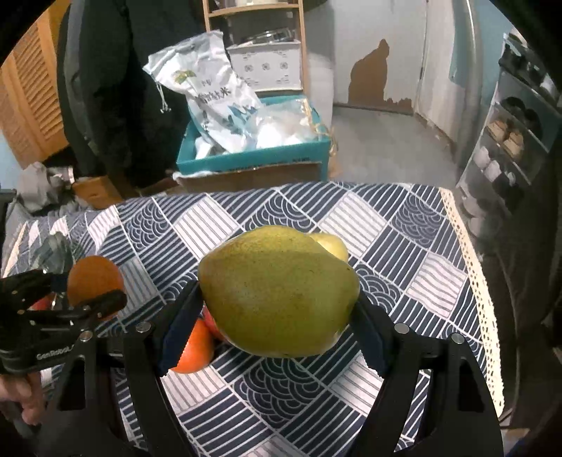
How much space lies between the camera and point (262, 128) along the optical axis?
47.2cm

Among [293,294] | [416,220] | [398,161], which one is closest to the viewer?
[293,294]

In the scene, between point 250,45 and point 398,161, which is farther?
point 398,161

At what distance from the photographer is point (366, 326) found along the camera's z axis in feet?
0.260

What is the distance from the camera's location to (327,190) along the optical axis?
0.306 meters

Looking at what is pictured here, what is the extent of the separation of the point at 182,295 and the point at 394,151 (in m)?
1.248

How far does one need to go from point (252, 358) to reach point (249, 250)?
6.82 inches

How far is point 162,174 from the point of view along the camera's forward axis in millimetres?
810

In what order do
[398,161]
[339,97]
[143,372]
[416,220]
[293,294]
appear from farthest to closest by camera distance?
[339,97], [398,161], [416,220], [293,294], [143,372]

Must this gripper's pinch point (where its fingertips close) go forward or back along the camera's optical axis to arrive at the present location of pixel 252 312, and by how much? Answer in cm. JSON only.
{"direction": "back", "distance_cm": 4.3}

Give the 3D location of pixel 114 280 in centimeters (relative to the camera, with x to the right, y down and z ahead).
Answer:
(-14.1, 4.7, 15.3)

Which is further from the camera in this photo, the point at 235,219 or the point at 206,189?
the point at 206,189

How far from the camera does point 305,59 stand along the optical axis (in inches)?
20.15

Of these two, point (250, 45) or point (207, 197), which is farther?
point (250, 45)

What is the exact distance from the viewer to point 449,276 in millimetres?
210

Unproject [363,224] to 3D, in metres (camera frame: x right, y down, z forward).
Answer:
(0.127, -0.005, 0.283)

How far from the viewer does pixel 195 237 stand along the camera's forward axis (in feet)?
0.973

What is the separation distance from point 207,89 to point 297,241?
1.691ft

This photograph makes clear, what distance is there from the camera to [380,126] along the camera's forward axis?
3.876 feet

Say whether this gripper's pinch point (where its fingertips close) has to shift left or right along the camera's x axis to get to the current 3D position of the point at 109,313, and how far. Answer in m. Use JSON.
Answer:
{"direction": "left", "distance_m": 0.134}

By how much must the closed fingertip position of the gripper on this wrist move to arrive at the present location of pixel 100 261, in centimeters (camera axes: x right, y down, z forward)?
(-15.7, -0.6, 2.2)

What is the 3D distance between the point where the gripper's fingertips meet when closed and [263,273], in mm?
44

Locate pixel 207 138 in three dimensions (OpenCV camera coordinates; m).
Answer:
(-0.167, -0.229, 0.510)

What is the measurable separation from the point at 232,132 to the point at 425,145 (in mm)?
1228

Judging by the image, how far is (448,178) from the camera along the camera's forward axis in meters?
0.861

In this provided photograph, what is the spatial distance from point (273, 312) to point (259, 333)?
0.042ft

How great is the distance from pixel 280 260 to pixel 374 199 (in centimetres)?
25.3
